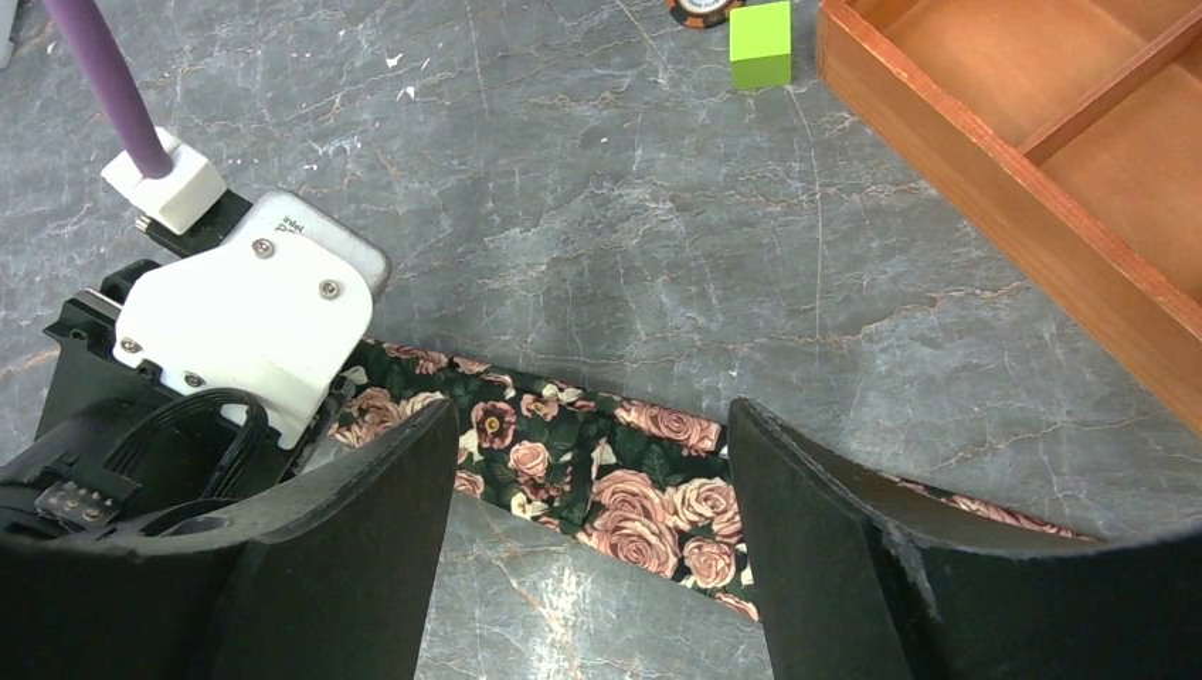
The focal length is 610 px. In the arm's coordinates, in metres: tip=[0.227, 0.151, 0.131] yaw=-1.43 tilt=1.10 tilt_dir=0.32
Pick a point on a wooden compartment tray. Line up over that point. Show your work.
Wooden compartment tray: pixel (1028, 95)
Going straight down, the gripper lands at: (682, 428)
Gap right in the image: about 0.139 m
Gap up in the image: about 0.128 m
Image right, in the arm's axes = (cos(yaw), sin(yaw)) = (cos(-1.43), sin(-1.43)) = (0.140, -0.990)
Image up, in the arm's axes = (-sin(yaw), cos(yaw)) = (0.990, 0.140)
Move = gap right * image right + gap up * image up = 0.139 * (0.140, -0.990) + 0.128 * (0.990, 0.140) = (0.146, -0.120) m
Target = tip + move = (0.227, 0.151) + (0.146, -0.120) = (0.373, 0.031) m
Distance to move = sqrt(0.146^2 + (-0.120)^2) = 0.189 m
Lined up before moving (within 0.02 m)? 0.189 >= 0.02, so no
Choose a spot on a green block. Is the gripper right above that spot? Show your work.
Green block: pixel (774, 48)
Going straight down, the gripper lands at: (682, 428)
Gap right in the image: about 0.046 m
Gap up in the image: about 0.153 m
Image right, in the arm's axes = (cos(yaw), sin(yaw)) = (cos(-1.43), sin(-1.43)) = (0.140, -0.990)
Image up, in the arm's axes = (-sin(yaw), cos(yaw)) = (0.990, 0.140)
Move = gap right * image right + gap up * image up = 0.046 * (0.140, -0.990) + 0.153 * (0.990, 0.140) = (0.158, -0.024) m
Target = tip + move = (0.227, 0.151) + (0.158, -0.024) = (0.385, 0.127) m
Distance to move = sqrt(0.158^2 + (-0.024)^2) = 0.160 m
Lined up (within 0.02 m)? 0.160 >= 0.02, so no
